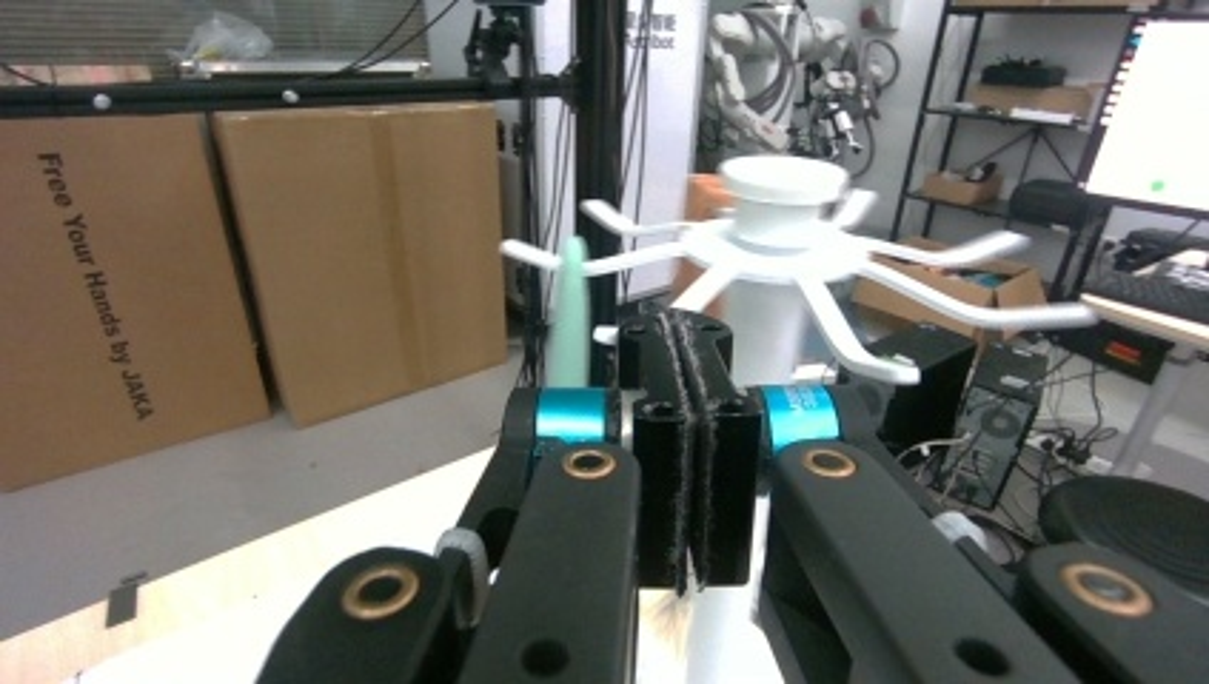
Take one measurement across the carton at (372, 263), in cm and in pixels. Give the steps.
Real span ≈ 73.4 cm
Endpoints: (249, 271), (496, 256)
Apparent span = √((496 − 249)² + (271 − 256)²) = 247 px
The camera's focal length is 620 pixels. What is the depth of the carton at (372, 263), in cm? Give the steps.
Distance = focal length × real span / apparent span = 620 × 73.4 / 247 = 184.2 cm
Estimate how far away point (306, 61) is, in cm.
193.7
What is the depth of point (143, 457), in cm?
173.7
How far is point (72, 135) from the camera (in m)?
1.400
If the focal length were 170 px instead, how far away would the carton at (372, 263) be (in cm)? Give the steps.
Distance = focal length × real span / apparent span = 170 × 73.4 / 247 = 50.5 cm
